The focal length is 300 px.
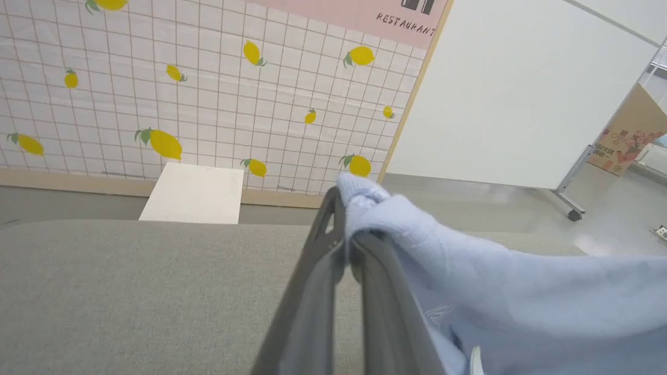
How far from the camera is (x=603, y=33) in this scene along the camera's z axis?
3.575 ft

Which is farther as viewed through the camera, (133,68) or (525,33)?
(525,33)

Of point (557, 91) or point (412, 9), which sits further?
point (557, 91)

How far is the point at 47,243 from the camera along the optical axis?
35.8cm

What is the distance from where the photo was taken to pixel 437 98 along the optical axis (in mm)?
1122

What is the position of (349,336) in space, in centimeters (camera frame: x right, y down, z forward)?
(1.8, 17.0, 34.0)

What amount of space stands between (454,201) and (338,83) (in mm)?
942

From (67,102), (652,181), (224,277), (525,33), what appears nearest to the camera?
(224,277)

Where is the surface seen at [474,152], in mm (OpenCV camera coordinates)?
(650, -162, 1332)

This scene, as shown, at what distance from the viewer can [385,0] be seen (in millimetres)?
714

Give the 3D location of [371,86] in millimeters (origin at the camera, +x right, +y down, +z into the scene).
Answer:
(112, -299, 848)

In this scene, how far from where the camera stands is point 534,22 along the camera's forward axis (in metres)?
1.009

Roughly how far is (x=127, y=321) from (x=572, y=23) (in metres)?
1.549

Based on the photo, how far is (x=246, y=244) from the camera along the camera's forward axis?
0.427m

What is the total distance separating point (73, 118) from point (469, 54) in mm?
1256

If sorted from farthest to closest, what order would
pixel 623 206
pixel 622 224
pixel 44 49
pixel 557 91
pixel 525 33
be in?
pixel 623 206, pixel 622 224, pixel 557 91, pixel 525 33, pixel 44 49

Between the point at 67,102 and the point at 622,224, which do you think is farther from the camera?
the point at 622,224

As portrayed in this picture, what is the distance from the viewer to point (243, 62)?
739 mm

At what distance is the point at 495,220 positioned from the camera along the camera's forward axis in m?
1.416

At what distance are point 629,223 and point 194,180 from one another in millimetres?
2495

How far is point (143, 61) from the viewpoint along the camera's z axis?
0.692m

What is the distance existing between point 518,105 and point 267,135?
3.505 ft

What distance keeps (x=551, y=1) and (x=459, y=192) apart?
2.937ft
